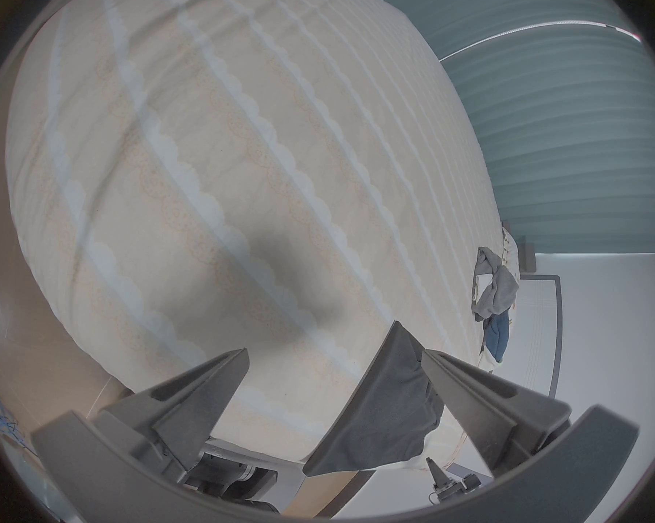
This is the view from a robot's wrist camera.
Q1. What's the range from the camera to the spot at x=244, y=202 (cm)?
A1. 12.8

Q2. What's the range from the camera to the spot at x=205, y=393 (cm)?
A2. 5.6

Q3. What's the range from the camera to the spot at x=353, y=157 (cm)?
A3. 19.2

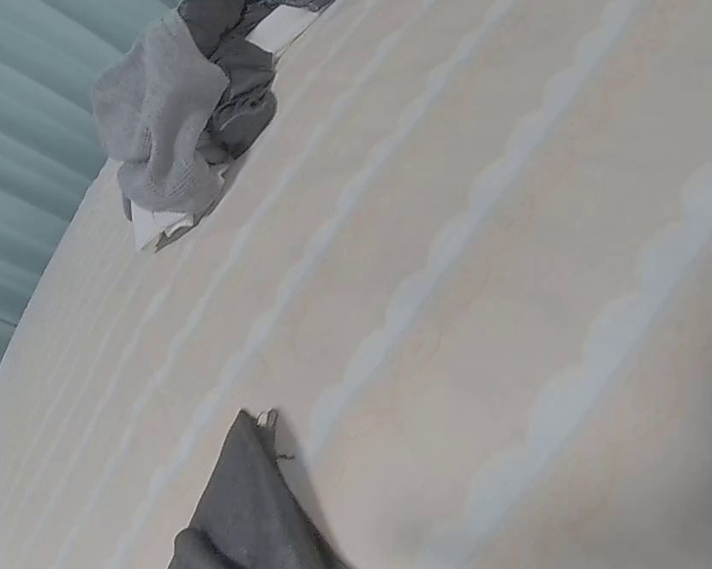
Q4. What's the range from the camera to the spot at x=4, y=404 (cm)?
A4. 76.6

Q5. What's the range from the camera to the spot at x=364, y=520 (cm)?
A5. 14.1

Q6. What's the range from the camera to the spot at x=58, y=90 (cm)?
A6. 119.8

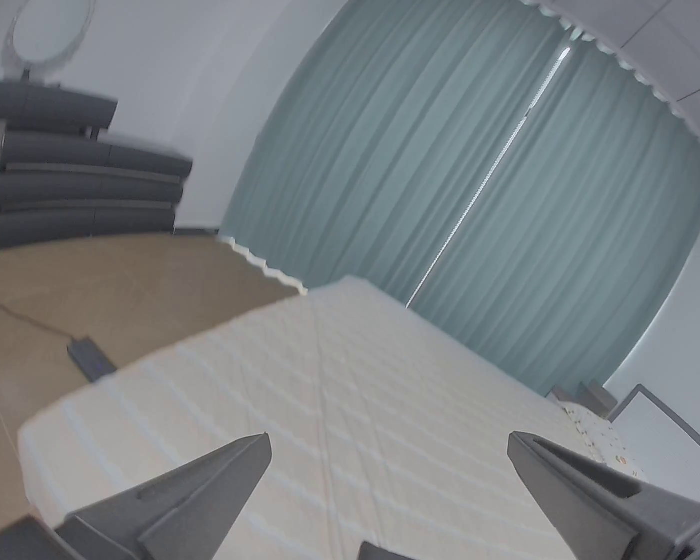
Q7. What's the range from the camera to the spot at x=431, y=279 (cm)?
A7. 165.6

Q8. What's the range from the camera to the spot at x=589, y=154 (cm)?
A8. 120.3

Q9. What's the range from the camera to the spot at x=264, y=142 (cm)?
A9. 190.3

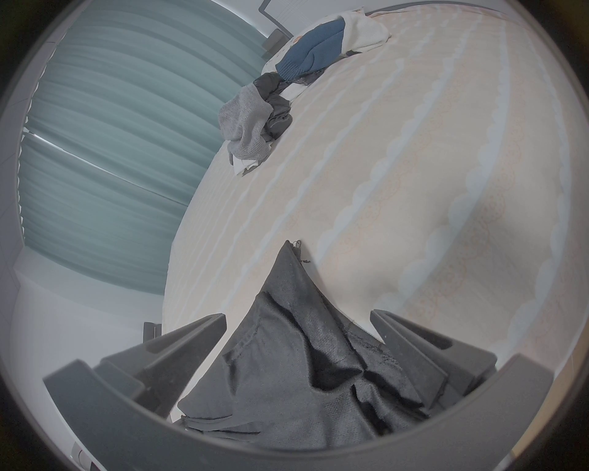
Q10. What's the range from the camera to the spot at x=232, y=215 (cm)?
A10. 32.0

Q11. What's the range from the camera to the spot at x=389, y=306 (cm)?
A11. 9.3

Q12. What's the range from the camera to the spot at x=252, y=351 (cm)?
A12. 15.2

